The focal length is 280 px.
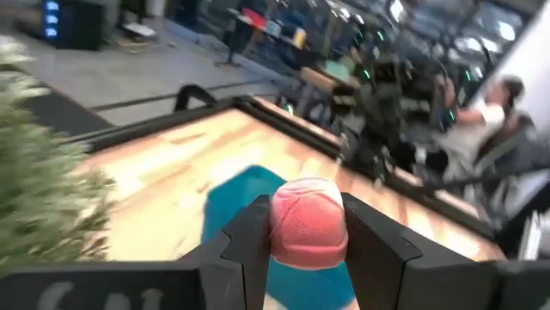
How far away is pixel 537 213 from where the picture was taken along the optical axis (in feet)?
1.970

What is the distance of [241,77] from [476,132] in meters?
3.139

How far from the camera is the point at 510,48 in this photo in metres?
3.736

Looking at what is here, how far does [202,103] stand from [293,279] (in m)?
0.490

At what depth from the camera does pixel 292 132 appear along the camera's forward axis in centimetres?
73.2

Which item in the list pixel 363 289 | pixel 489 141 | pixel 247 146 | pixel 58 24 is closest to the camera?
pixel 363 289

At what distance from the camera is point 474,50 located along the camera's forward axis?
3.914 metres

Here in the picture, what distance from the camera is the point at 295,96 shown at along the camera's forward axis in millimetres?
2636

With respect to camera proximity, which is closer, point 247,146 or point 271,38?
point 247,146

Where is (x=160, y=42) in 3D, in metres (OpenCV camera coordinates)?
(-1.775, -1.734, 4.168)

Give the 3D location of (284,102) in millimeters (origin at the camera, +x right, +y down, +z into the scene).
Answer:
(66, -527, 2638)

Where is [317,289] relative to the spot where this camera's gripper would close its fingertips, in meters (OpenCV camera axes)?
(0.028, 0.107, 0.155)

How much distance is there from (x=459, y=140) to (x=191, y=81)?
2822 millimetres

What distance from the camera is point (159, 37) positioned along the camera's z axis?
14.106 feet

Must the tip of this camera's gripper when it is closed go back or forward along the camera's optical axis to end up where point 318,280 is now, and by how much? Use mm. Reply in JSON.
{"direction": "forward", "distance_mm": 151}

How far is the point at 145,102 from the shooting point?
2438mm

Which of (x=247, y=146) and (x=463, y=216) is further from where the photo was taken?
(x=463, y=216)

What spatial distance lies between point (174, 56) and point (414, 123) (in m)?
4.105

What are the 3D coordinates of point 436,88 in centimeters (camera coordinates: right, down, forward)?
(26.8, -11.8, 46.9)

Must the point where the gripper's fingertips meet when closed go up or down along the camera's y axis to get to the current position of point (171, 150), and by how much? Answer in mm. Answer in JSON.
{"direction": "up", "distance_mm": 32}

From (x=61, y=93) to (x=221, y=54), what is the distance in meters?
2.915

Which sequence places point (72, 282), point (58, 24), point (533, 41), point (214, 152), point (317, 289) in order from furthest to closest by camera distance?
point (533, 41)
point (58, 24)
point (214, 152)
point (317, 289)
point (72, 282)

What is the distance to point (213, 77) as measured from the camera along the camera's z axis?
3.770 meters

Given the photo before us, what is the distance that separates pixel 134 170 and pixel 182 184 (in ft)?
0.222

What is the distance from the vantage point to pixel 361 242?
81 mm

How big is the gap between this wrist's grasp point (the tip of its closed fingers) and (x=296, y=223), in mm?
23

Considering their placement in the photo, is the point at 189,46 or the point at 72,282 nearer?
the point at 72,282
